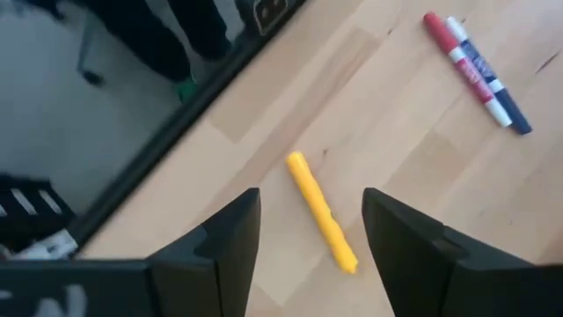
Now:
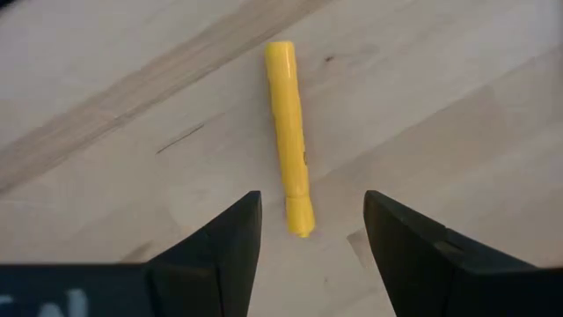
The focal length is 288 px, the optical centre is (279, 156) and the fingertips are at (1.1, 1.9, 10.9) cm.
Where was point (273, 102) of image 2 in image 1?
[300, 188]
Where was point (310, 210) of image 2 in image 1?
[349, 251]
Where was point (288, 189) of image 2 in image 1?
[329, 240]
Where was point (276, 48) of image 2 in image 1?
[291, 157]
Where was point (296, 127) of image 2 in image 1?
[319, 198]
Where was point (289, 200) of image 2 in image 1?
[333, 247]
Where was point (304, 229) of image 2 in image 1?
[351, 265]
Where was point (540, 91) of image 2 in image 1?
[466, 123]
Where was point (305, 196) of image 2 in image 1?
[343, 242]
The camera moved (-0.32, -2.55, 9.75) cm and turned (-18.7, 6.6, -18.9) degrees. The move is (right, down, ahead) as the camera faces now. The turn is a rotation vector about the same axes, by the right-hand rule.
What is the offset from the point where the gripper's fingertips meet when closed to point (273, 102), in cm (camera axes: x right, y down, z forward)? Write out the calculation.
In image 1: (300, 188)
Lens distortion: small
Without the rotation = (300, 188) rotated by (18.7, -6.6, 18.9) degrees = (271, 94)
Parallax in y = 94 - 102 = -8 px, too small to triangulate
Estimated depth ~ 16.7 cm
Right of the camera = (x - centre x) * depth / focal length = (273 - 279) * 16.7 / 288 = -0.3 cm
Down from the camera = (y - centre y) * depth / focal length = (102 - 156) * 16.7 / 288 = -3.1 cm
From the fingertips = (right, down, depth) - fingertips = (-0.3, -3.1, 16.7) - (1.1, 1.9, 10.9) = (-1.4, -5.0, 5.8) cm
Would closing now pinch that exact spot? no
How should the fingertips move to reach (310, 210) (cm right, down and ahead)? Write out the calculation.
In image 1: (349, 251)
Lens distortion: small
Without the rotation = (349, 251) rotated by (18.7, -6.6, 18.9) degrees = (295, 165)
Parallax in y = 165 - 210 = -45 px
Pixels from centre = 165 - 156 = 9 px
Depth = (focal length * move down - pixels from centre * move ahead) / parallax = (288 * (-2.55) - 9 * 9.75) / (-45) = (-734.4 - 87.75) / (-45) = -822.15 / (-45) = 18.3 cm
Right of the camera = (x - centre x) * depth / focal length = (310 - 279) * 18.3 / 288 = 2.0 cm
Down from the camera = (y - centre y) * depth / focal length = (210 - 156) * 18.3 / 288 = 3.4 cm
From the fingertips = (right, down, depth) - fingertips = (2.0, 3.4, 18.3) - (1.1, 1.9, 10.9) = (0.9, 1.5, 7.4) cm
Would closing now pinch that exact spot? no
